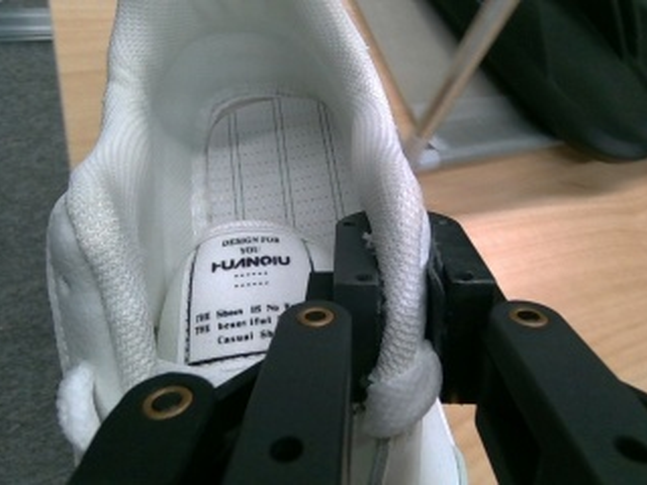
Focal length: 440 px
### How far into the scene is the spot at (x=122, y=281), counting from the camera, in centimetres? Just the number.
9.7

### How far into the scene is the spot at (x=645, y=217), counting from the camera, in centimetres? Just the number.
28.4

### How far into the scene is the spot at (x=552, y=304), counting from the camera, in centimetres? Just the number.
23.8

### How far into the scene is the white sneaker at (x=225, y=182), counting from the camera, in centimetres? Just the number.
16.7

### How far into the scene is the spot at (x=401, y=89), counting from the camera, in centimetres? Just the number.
27.4

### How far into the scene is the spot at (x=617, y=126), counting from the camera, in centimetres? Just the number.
25.6

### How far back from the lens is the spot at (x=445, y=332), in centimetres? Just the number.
7.9

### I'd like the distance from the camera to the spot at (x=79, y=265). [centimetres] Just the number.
9.5

